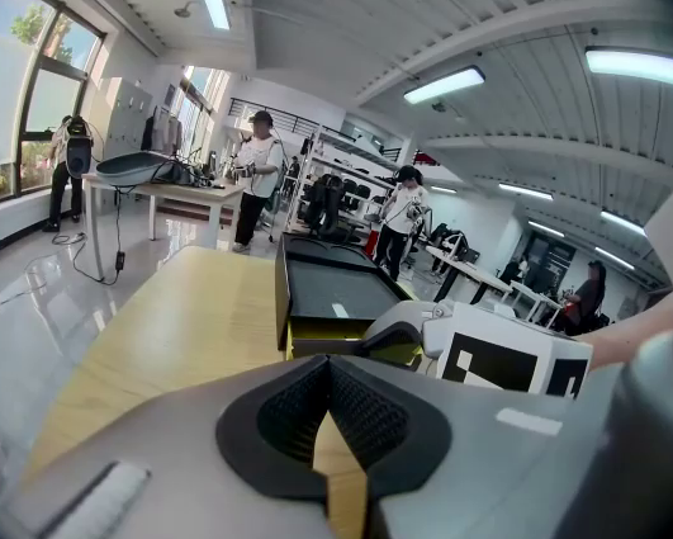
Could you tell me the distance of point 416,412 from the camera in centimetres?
5.8

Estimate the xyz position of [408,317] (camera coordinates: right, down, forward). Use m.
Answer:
(0.078, 0.052, 0.197)

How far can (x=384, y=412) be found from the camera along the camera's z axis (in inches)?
2.67

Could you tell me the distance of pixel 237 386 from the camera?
72 millimetres

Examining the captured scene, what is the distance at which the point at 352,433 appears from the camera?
8.3cm

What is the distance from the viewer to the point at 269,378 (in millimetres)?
81

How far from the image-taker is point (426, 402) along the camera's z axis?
6.3 centimetres

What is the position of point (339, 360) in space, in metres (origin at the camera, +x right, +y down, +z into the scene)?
(0.002, 0.052, 0.104)

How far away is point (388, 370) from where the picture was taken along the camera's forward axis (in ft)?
0.309

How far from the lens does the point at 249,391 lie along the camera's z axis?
69 millimetres

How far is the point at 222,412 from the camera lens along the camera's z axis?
5.3cm

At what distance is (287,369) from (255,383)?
0.064 feet

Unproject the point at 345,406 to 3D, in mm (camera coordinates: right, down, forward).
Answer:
(5, 75, 92)
